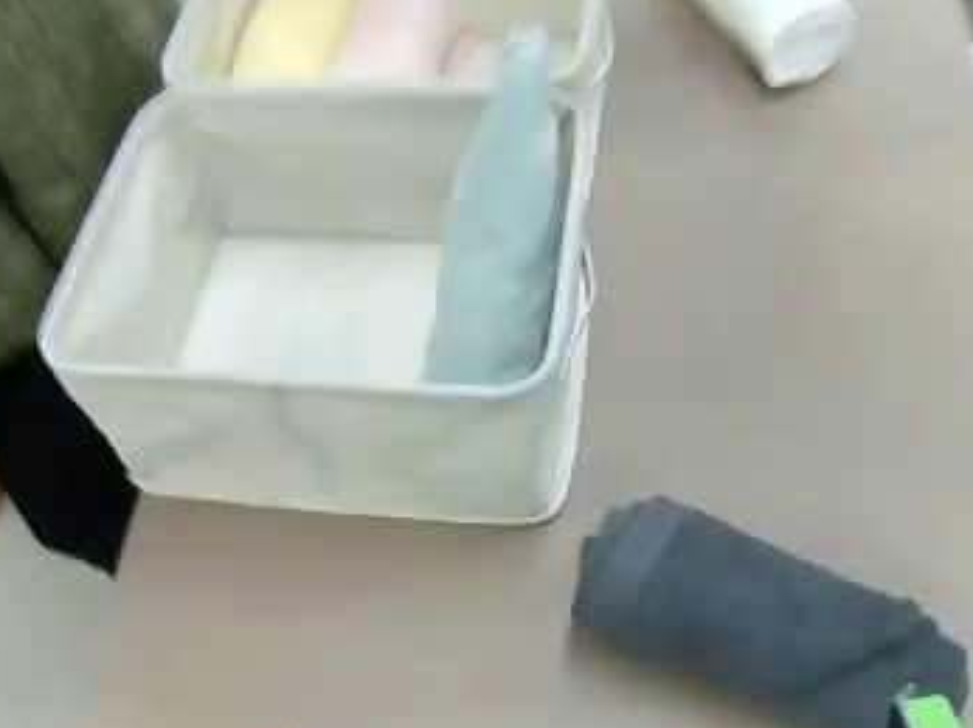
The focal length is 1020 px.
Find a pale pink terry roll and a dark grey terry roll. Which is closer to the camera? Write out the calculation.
Pale pink terry roll: at (395, 40), depth ≈ 69.6 cm
Dark grey terry roll: at (687, 594), depth ≈ 49.2 cm
Compare the depths: 49.2 < 69.6
Closer: dark grey terry roll
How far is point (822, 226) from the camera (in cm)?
69.1
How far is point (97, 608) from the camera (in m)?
1.54
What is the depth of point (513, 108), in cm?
51.3
